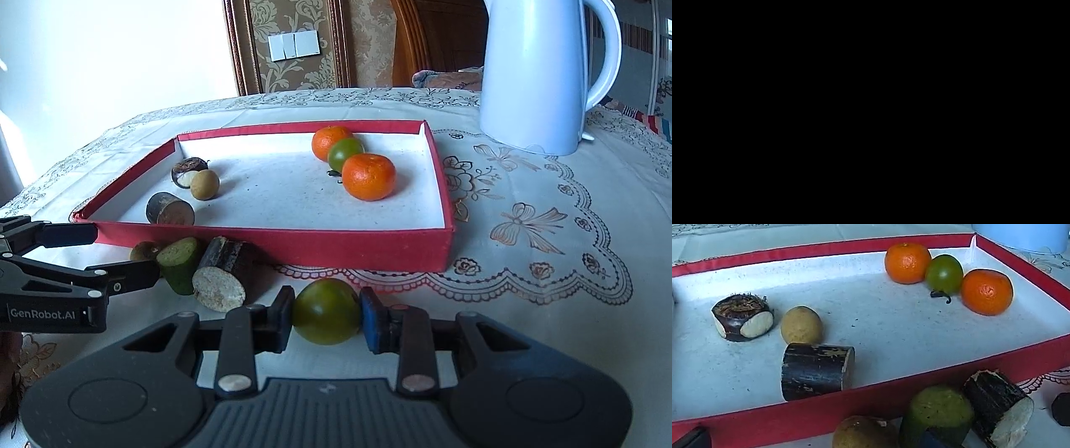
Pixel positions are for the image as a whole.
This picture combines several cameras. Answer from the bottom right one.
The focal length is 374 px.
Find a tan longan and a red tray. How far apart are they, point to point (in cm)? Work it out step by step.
Tan longan: at (801, 326), depth ≈ 24.1 cm
Red tray: at (771, 425), depth ≈ 16.9 cm
Difference in the image plane ≈ 5.0 cm
Depth difference = 24.1 - 16.9 = 7.2 cm
Straight-line distance = √(difference in the image plane² + depth difference²) = √(5.0² + 7.2²) = 8.8 cm
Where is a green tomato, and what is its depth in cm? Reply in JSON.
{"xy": [944, 273], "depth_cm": 29.2}
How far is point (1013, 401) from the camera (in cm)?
15.7
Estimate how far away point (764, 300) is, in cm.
27.0
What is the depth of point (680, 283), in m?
0.310
